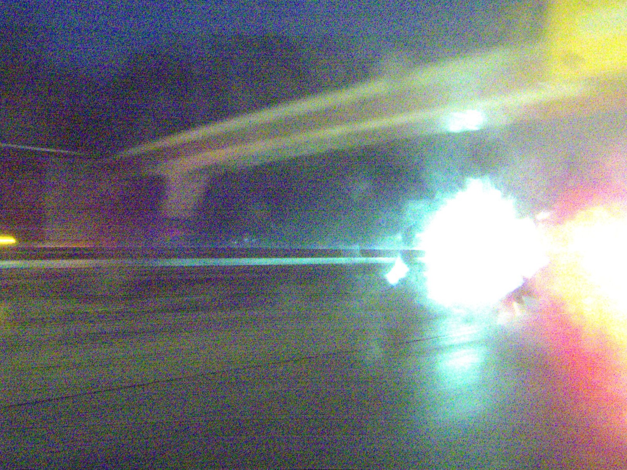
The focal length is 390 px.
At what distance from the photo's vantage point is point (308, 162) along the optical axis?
106 ft

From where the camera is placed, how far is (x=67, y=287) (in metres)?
8.39

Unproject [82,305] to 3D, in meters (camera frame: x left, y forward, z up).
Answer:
(4.62, 7.82, -1.35)

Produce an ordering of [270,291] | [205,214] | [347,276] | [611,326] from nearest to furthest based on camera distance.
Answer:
1. [611,326]
2. [270,291]
3. [347,276]
4. [205,214]

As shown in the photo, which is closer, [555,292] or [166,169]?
[555,292]

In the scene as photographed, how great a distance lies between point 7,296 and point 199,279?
3.80 meters

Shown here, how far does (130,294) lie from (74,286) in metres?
1.21

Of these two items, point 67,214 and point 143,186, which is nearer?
point 67,214

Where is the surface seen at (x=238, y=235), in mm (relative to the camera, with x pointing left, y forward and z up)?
(5652, 29446, -85)

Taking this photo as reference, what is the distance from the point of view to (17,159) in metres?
13.6

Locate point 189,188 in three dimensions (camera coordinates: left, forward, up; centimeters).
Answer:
(897, 2832, 325)

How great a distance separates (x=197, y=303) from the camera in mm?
8853

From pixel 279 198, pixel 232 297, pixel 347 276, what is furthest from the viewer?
pixel 279 198

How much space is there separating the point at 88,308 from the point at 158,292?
4.61 ft

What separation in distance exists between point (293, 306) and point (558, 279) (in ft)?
36.4

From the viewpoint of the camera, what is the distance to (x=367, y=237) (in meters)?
37.1

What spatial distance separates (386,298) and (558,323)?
3.81 m

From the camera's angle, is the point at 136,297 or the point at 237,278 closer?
the point at 136,297

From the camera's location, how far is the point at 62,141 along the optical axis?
14.1 meters

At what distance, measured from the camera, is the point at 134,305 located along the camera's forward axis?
819cm

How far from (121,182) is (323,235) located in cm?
2047

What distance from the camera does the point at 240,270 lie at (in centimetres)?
994

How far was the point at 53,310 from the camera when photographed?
7.48 m
